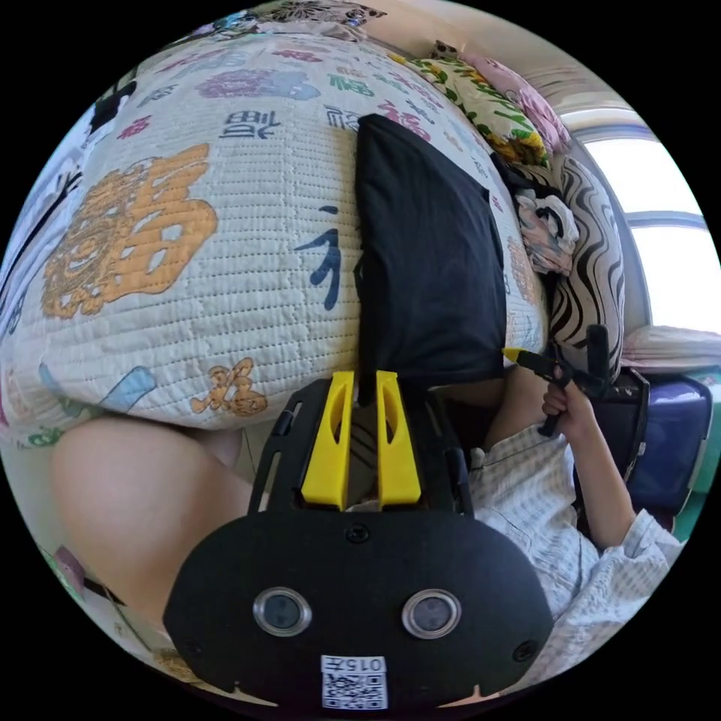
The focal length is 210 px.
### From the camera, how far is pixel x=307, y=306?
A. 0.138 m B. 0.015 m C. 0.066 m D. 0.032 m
A. 0.138 m

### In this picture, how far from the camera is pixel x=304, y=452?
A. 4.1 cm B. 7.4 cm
B. 7.4 cm

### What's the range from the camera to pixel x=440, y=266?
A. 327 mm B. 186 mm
B. 186 mm

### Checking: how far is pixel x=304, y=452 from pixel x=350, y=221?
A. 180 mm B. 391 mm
A. 180 mm

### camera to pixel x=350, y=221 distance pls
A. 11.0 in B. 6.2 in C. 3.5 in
B. 6.2 in

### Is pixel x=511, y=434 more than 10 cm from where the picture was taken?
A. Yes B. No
A. Yes

